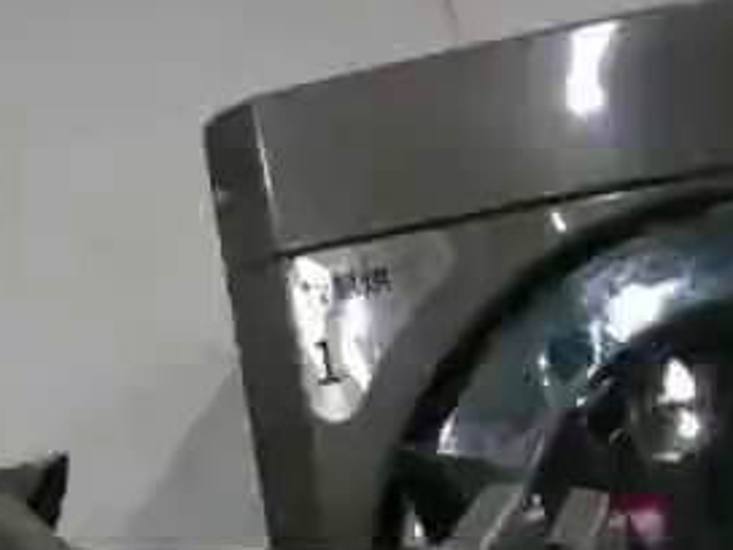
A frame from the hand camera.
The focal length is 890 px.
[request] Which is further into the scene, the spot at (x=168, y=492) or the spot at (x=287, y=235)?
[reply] the spot at (x=168, y=492)
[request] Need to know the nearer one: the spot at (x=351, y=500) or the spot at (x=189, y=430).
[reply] the spot at (x=351, y=500)
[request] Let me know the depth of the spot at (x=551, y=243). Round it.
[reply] 27 in
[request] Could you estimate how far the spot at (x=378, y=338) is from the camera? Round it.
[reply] 26 in
